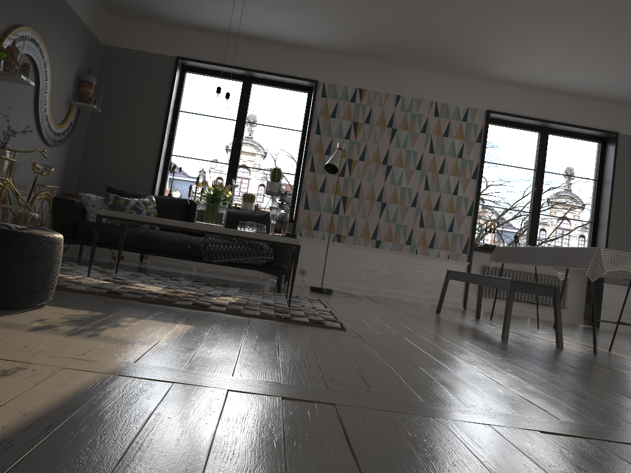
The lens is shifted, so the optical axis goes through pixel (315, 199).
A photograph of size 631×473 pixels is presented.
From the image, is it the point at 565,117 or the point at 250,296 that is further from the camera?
the point at 565,117

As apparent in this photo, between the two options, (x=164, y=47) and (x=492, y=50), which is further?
(x=164, y=47)

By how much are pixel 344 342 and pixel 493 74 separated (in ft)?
17.0

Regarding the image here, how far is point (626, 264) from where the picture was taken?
4.03 metres

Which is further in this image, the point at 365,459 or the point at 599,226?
the point at 599,226

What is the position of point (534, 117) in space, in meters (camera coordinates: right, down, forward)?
(2.92, -1.09, 7.27)

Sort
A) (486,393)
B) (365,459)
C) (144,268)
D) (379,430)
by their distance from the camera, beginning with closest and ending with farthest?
(365,459), (379,430), (486,393), (144,268)

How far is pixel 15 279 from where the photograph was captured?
228cm

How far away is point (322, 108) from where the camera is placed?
7.05 metres

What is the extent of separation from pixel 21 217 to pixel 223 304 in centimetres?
193

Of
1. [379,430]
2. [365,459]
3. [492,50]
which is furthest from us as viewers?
[492,50]

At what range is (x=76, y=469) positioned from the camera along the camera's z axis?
95cm

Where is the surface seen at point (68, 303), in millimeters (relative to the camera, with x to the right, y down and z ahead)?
(-1227, 518, 2711)

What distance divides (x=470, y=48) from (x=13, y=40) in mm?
4650

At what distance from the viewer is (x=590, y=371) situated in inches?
123

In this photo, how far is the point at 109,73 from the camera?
271 inches

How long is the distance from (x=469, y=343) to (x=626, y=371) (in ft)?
3.09

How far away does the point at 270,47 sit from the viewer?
23.2 feet

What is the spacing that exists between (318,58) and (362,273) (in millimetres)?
2831

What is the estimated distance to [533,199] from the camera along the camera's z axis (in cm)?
738

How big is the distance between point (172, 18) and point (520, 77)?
174 inches

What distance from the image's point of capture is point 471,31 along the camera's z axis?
5.81m

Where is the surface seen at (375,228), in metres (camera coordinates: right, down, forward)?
(0.77, 0.38, 6.97)
